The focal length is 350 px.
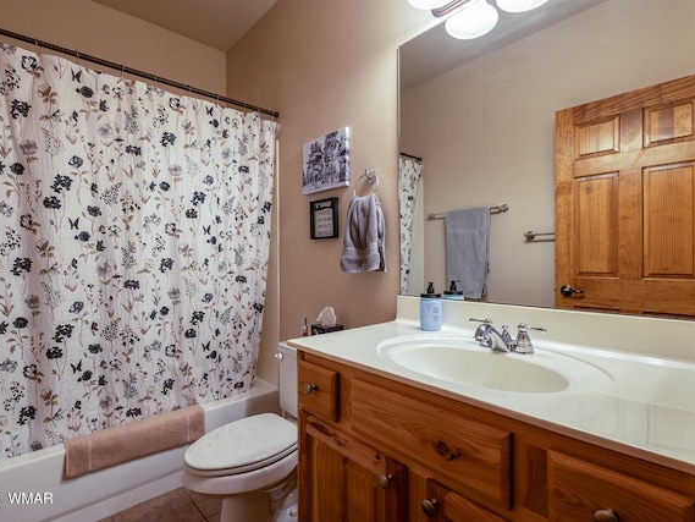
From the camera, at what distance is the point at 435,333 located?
1.17 meters

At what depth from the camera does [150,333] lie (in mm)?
1692

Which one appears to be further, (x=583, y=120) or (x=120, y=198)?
(x=120, y=198)

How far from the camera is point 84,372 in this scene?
5.05 feet

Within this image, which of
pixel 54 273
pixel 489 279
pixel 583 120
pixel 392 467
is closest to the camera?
pixel 392 467

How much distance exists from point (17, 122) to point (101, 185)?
340 millimetres

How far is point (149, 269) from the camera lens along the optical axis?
1.68 metres

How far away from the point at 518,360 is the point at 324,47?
163 centimetres

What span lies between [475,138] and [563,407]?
2.99ft

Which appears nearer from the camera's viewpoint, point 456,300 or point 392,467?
point 392,467

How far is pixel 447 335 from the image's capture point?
3.71ft

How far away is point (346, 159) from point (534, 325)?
1015mm

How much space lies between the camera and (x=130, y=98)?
1.62 meters

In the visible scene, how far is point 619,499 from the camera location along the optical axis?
48 cm

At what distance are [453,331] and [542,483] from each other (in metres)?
0.64

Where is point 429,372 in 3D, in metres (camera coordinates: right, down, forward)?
(0.24, 0.32, 1.02)

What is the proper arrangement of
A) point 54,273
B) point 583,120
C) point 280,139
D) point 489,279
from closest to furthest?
1. point 583,120
2. point 489,279
3. point 54,273
4. point 280,139

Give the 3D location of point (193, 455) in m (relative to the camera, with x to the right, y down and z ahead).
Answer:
(-0.54, 0.69, 1.25)

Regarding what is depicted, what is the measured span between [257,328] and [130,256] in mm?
769

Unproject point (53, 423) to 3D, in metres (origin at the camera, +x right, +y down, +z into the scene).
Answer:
(-1.23, 0.68, 1.48)

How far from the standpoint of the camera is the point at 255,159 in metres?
2.01

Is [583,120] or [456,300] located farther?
[456,300]

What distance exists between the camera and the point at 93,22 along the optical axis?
2057 mm
